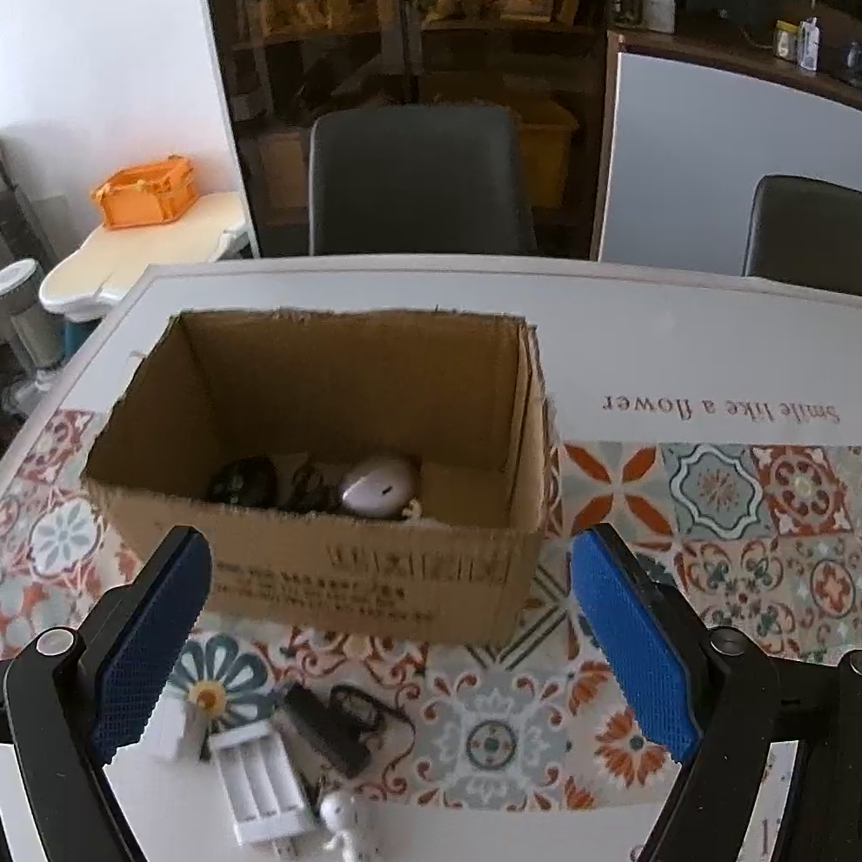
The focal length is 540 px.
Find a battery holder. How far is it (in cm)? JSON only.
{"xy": [257, 783], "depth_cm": 24.9}
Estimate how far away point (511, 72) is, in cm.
107.0
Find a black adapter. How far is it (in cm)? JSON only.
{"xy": [326, 733], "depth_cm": 25.8}
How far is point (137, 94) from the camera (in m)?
1.389
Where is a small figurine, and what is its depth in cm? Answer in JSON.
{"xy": [347, 830], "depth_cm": 21.9}
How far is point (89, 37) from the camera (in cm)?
125.0
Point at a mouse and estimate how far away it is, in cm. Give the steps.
Location: (377, 484)
Opposite edges: (340, 487), (415, 487)
Apparent size = 415 - 340 = 75 px
True size ~ 5.4 cm
Depth = focal length * true size / apparent size = 540 * 5.4 / 75 = 38.9 cm
